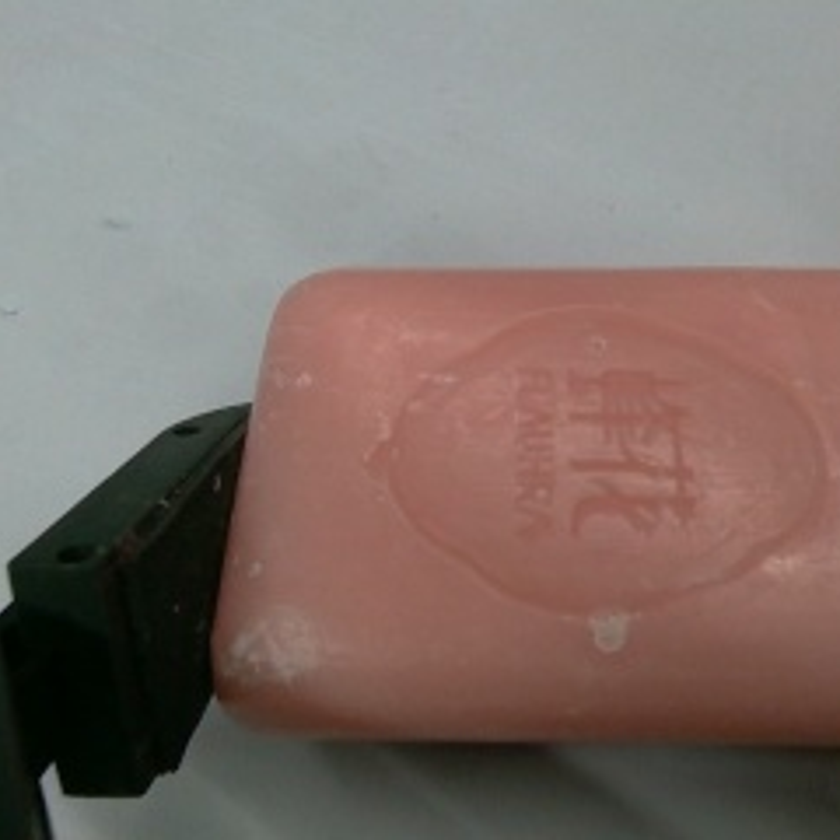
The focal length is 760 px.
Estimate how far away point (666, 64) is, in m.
0.145
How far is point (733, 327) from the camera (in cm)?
7.7
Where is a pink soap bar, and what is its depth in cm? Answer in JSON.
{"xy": [603, 526], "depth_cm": 6.8}
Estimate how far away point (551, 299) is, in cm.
7.9
